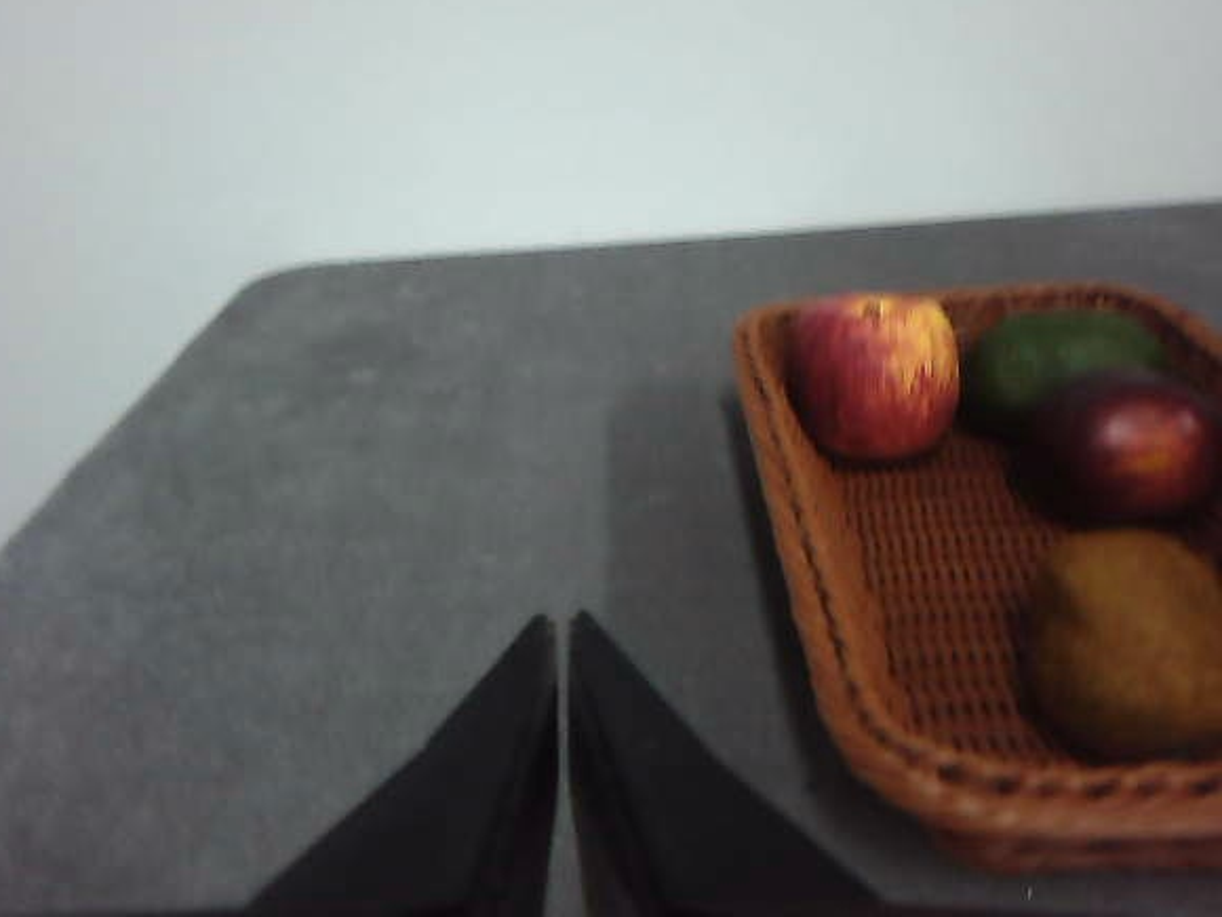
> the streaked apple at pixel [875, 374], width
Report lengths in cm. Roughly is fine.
around 7 cm
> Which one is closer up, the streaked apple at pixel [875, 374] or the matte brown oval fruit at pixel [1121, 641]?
the matte brown oval fruit
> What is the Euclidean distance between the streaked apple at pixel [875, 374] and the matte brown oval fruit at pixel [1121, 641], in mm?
around 152 mm
